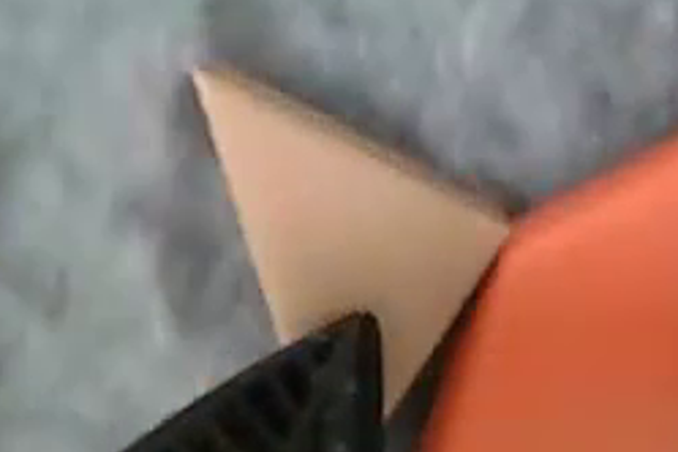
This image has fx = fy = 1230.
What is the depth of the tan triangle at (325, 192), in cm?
12.0
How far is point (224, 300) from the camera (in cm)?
12.6
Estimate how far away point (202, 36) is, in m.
0.120
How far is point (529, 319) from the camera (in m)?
0.120
